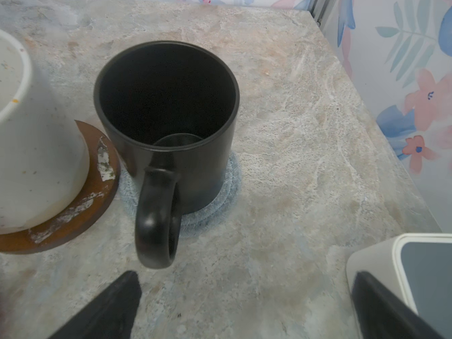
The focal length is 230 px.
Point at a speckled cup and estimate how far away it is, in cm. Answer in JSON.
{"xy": [12, 147], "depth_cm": 10.8}
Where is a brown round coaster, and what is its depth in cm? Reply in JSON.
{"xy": [64, 227], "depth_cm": 16.7}
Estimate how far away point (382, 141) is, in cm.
28.6
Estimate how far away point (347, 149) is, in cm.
27.0
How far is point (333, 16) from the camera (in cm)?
44.0
